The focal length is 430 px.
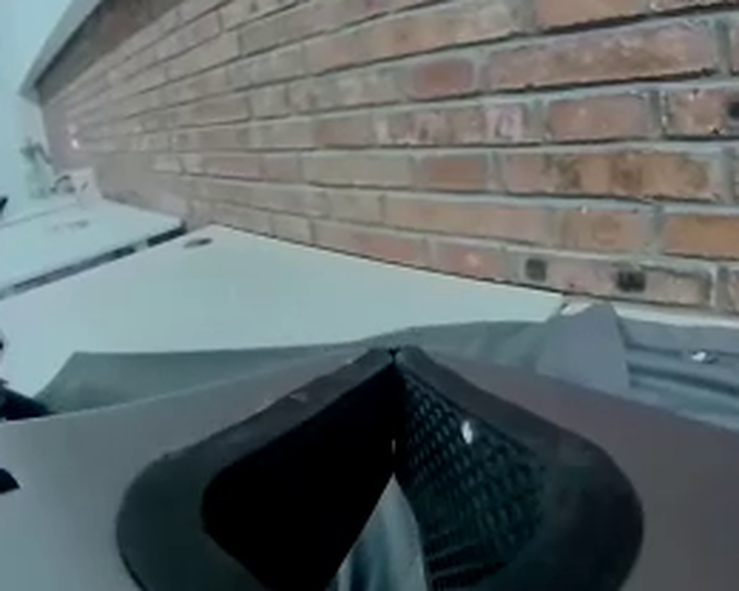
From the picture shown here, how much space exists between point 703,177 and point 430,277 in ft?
1.170

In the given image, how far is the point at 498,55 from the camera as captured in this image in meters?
0.395

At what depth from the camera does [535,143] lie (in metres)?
0.422

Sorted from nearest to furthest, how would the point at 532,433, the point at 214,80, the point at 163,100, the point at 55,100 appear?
the point at 532,433 → the point at 214,80 → the point at 163,100 → the point at 55,100

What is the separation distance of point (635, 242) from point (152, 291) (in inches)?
27.18

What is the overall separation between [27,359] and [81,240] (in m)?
0.687

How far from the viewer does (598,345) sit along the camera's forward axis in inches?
14.61

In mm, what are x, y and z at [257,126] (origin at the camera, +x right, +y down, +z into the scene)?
(-212, -301, 736)

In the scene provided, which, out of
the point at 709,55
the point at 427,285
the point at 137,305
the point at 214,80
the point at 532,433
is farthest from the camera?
the point at 214,80

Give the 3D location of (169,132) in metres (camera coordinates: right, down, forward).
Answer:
(-0.533, -0.397, 1.012)

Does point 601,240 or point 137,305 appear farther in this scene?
point 137,305

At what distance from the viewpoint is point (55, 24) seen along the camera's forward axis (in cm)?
110.2

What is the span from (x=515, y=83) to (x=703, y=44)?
193 mm

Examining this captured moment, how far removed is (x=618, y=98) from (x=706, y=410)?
284 millimetres

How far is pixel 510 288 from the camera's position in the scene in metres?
0.524

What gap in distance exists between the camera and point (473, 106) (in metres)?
0.445

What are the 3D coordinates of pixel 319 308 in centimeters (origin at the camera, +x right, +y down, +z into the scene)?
(-6.4, 1.8, 57.4)

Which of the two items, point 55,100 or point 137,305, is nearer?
point 137,305

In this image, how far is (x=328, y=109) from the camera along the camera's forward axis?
0.597 metres

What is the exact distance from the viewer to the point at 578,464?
0.071 meters

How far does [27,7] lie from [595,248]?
98.60 inches

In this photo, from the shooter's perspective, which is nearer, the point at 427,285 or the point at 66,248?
the point at 427,285

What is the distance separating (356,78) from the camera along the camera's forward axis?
1.757 feet
